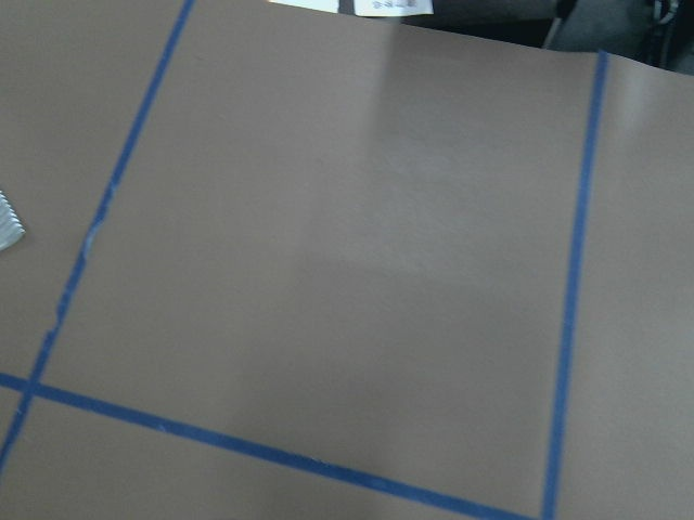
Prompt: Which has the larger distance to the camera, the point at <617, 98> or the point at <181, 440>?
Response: The point at <617, 98>, it's more distant.

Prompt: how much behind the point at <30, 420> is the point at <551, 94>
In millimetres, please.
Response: The point at <551, 94> is farther by 69 mm.

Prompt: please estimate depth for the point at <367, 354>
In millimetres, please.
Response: Its depth is about 396 mm.

